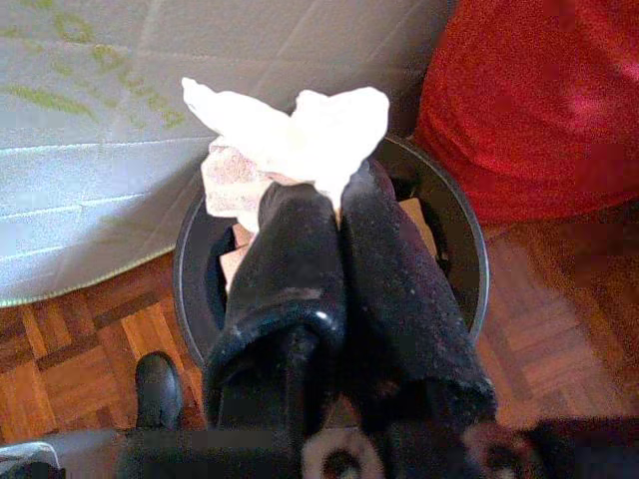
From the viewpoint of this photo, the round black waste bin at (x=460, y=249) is 41.2 centimeters away.
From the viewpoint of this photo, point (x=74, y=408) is 67.5 centimeters away.
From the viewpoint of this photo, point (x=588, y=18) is 20.0 centimeters away.
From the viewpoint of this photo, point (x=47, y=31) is 19.5 centimeters away.
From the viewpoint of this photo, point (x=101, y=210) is 40.3 centimeters away.
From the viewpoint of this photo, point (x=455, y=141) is 37.1 centimeters away.
